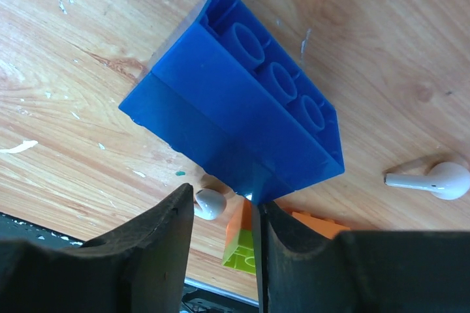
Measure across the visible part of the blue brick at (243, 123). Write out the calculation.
True size ≈ 4.6 cm
Opposite edges: (205, 169), (295, 63)
Size in pixels = √((295 − 205)² + (169 − 63)²) = 139 px
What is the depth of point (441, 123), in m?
0.109
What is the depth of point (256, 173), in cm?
9.5
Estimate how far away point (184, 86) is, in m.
0.073
